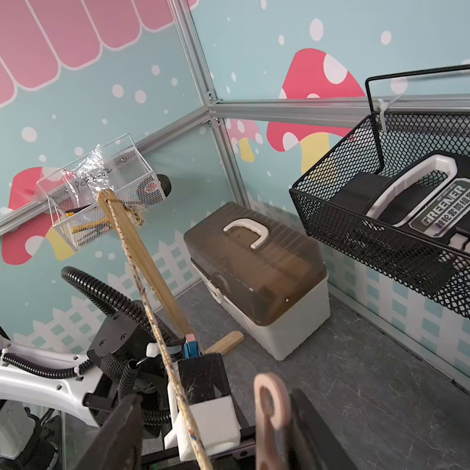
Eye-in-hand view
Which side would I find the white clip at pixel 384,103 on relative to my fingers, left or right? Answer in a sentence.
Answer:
Measured against the claw, the white clip at pixel 384,103 lies right.
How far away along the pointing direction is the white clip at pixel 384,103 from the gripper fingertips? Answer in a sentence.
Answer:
The approach-axis offset between the TCP and the white clip at pixel 384,103 is 33.9 cm.
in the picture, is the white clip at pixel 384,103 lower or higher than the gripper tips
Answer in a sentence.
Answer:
In the picture, the white clip at pixel 384,103 appears higher than the gripper tips.
